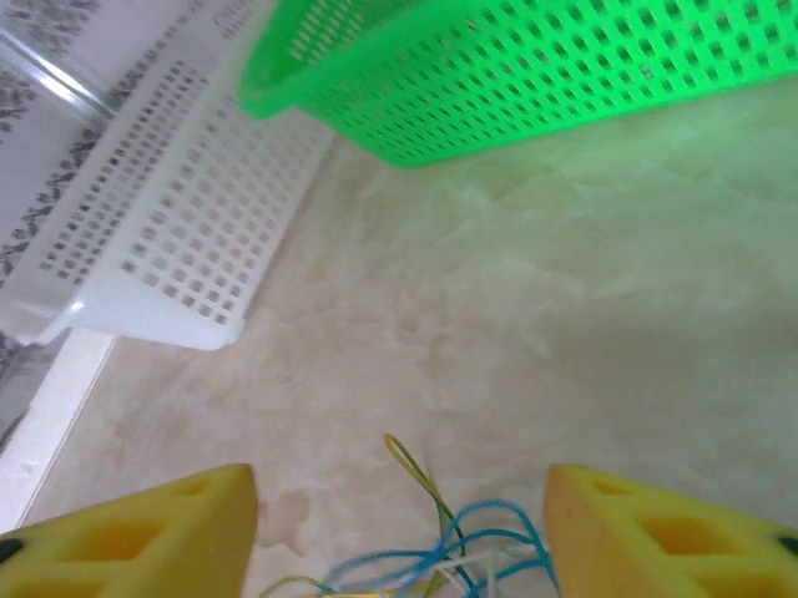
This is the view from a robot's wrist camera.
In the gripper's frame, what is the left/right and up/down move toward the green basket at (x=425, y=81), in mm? right by 11 mm and up by 67 mm
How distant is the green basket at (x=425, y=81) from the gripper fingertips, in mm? 171 mm
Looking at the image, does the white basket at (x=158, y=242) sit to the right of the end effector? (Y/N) N
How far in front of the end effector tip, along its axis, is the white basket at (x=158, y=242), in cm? 18.9 cm
